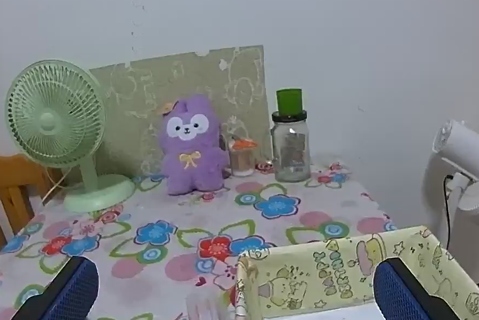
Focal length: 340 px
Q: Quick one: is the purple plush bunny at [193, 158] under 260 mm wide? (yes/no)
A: Yes.
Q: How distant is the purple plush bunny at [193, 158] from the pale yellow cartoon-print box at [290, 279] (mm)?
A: 415
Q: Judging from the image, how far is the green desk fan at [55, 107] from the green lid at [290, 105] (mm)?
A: 452
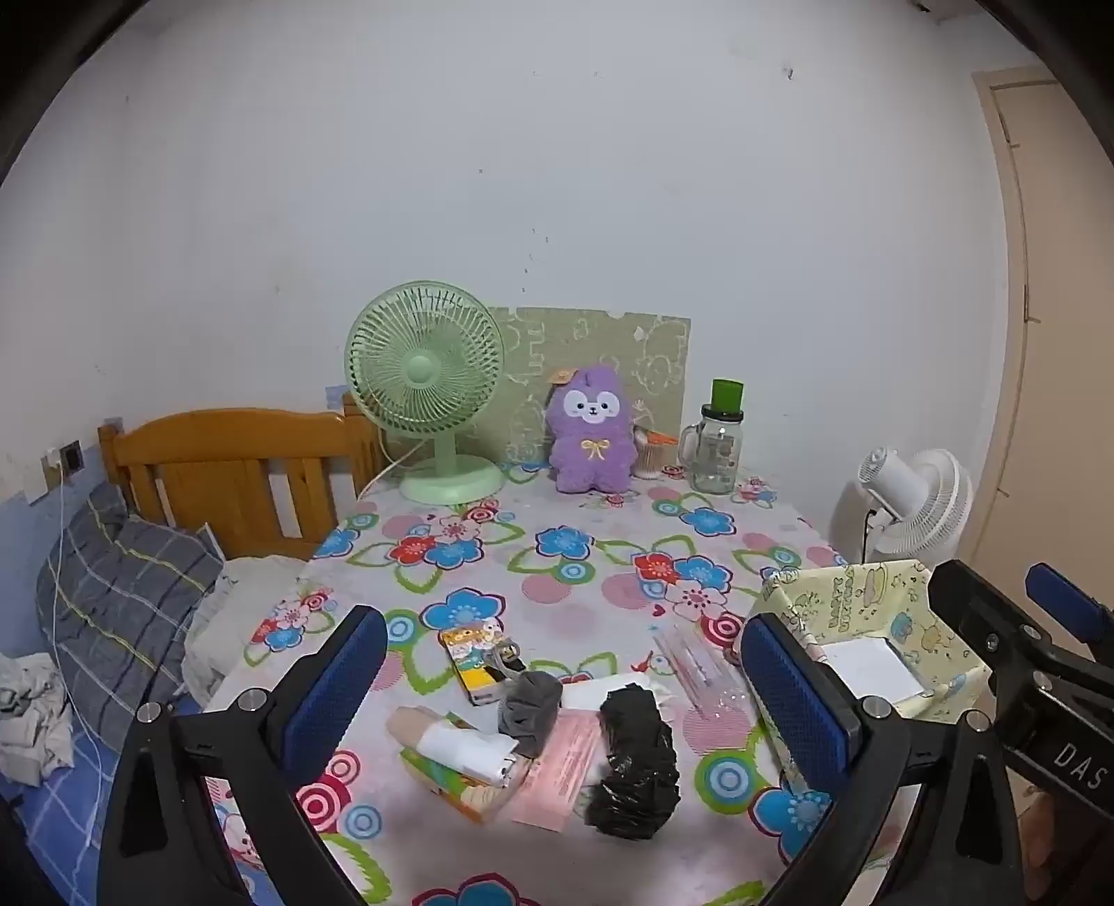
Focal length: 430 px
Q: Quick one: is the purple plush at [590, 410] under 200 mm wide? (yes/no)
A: Yes.
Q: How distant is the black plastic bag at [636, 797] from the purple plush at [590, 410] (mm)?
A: 571
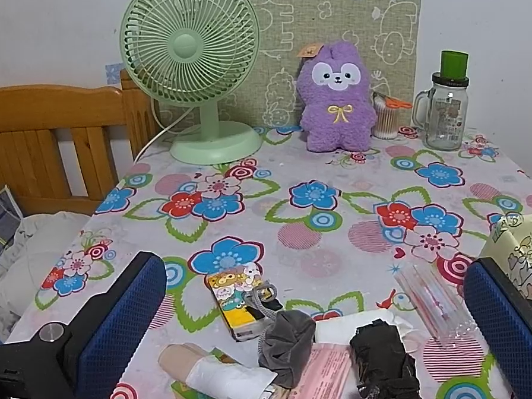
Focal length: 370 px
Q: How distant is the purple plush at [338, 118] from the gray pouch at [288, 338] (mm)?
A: 458
